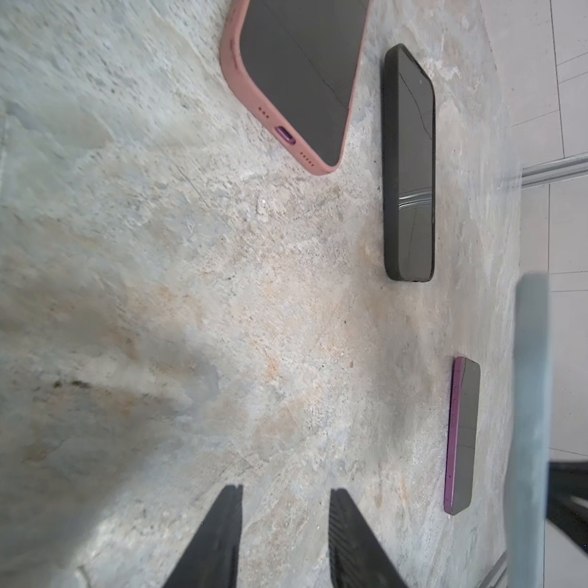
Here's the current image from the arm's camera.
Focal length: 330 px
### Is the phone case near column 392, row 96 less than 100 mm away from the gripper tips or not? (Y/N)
N

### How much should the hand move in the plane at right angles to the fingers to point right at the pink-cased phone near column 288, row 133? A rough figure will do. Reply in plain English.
Jog 3 mm to the right and 89 mm up.

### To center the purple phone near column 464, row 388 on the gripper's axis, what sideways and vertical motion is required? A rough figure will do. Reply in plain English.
Aligning the claw with the purple phone near column 464, row 388 in gripper coordinates takes 191 mm to the right and 133 mm down.

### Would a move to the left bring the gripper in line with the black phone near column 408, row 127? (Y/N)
N

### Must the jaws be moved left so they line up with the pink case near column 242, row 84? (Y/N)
Y

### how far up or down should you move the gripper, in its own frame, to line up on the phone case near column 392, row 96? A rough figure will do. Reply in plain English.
For the arm to point straight at the phone case near column 392, row 96, its up/down shift in the gripper's frame is 111 mm up.

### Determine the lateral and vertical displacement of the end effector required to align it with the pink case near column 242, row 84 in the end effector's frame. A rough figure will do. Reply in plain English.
The alignment correction needed for the pink case near column 242, row 84 in the gripper's frame is 15 mm to the left and 105 mm up.

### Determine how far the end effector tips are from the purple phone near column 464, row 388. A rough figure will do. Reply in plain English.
Roughly 314 mm.

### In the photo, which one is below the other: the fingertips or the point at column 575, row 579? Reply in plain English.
The point at column 575, row 579 appears below the fingertips in the photo.

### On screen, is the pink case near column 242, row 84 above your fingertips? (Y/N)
Y.

